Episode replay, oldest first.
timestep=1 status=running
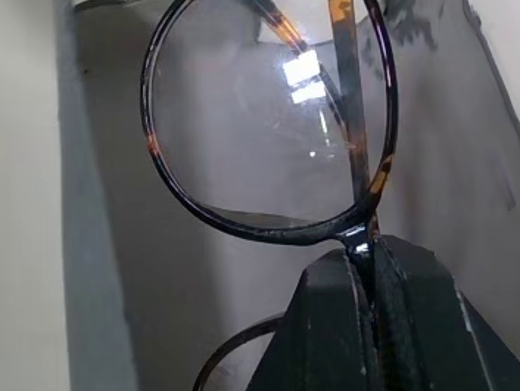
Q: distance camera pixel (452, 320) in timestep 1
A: about 69 mm
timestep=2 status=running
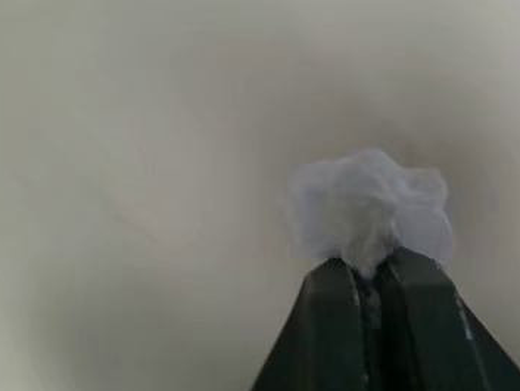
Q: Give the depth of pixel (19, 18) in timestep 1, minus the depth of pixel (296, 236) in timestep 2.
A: 94 mm
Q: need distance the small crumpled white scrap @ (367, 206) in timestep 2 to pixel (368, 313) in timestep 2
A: about 18 mm
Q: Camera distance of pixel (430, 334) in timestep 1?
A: about 67 mm
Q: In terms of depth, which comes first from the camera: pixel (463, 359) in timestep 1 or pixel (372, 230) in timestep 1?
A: pixel (463, 359) in timestep 1
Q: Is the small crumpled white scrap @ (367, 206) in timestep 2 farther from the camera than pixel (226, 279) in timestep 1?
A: no
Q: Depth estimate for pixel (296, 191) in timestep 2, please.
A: about 100 mm
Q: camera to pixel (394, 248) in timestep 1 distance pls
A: about 89 mm
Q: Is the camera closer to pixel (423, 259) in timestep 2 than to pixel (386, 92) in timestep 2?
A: yes
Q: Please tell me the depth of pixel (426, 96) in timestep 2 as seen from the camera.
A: about 126 mm
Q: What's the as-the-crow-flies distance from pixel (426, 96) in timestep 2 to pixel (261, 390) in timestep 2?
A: about 84 mm
